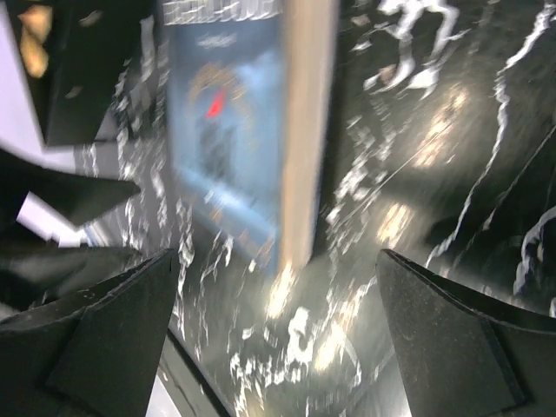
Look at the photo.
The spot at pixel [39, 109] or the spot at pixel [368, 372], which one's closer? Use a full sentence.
Of the spot at pixel [368, 372] and the spot at pixel [39, 109], the camera is closer to the spot at pixel [368, 372].
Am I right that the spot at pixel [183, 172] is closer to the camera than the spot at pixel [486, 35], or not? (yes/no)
no
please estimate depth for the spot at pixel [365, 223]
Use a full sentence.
The range from the camera to the spot at pixel [365, 223] is 172 millimetres.
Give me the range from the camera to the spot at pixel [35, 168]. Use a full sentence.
From the viewpoint of this photo, the spot at pixel [35, 168] is 285 millimetres away.
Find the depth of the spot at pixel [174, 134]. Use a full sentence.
Seen from the camera, the spot at pixel [174, 134] lies at a depth of 260 millimetres.
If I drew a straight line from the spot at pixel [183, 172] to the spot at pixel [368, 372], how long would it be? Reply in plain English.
Straight-line distance, the spot at pixel [183, 172] to the spot at pixel [368, 372]: 189 millimetres.
